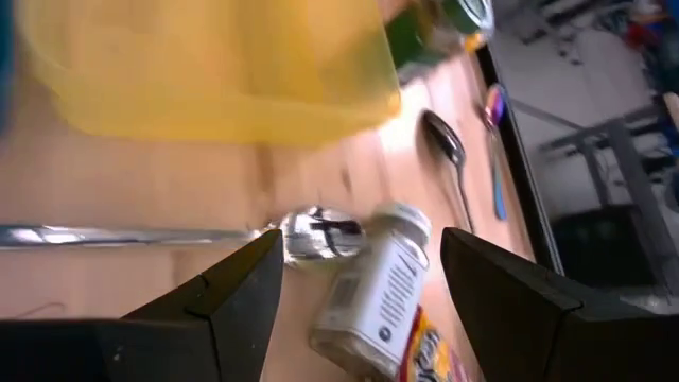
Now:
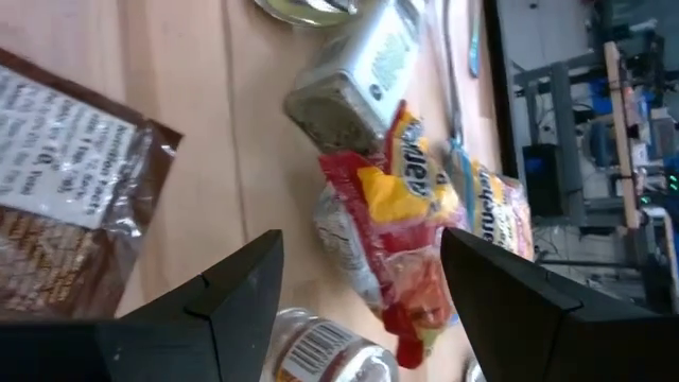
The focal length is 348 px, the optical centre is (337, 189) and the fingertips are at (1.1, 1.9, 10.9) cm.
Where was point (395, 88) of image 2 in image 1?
[404, 317]
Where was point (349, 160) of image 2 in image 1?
out of view
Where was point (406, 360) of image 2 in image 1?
out of view
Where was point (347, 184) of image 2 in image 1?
out of view
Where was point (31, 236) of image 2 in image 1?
out of view
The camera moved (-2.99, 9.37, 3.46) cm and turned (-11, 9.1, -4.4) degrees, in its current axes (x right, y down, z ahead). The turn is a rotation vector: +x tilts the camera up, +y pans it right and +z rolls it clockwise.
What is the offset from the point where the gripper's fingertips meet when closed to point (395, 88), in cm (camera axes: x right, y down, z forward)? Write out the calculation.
Match in image 1: (404, 317)
Lens distortion: small
Without the rotation = (404, 317) rotated by (11, -9.1, 4.4) degrees = (339, 246)
Parallax in y = 246 - 88 = 158 px
Pixels from centre = 246 - 189 = 57 px
Depth = (focal length * move down - pixels from centre * move ahead) / parallax = (348 * 9.37 - 57 * 3.46) / 158 = (3260.76 - 197.22) / 158 = 3063.54 / 158 = 19.4 cm
Right of the camera = (x - centre x) * depth / focal length = (395 - 337) * 19.4 / 348 = 3.2 cm
Down from the camera = (y - centre y) * depth / focal length = (88 - 189) * 19.4 / 348 = -5.6 cm
Offset = (right, down, depth) - fingertips = (3.2, -5.6, 19.4) - (1.1, 1.9, 10.9) = (2.1, -7.5, 8.5) cm
Would closing now pinch that exact spot? no
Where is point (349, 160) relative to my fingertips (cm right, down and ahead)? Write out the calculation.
Match in image 1: out of view, so can't triangulate
Depth by eye: about 15.7 cm
Right of the camera = (x - centre x) * depth / focal length = (349 - 337) * 15.7 / 348 = 0.5 cm
Down from the camera = (y - centre y) * depth / focal length = (160 - 189) * 15.7 / 348 = -1.3 cm
Offset = (right, down, depth) - fingertips = (0.5, -1.3, 15.7) - (1.1, 1.9, 10.9) = (-0.6, -3.2, 4.8) cm
Would closing now pinch that exact spot? no
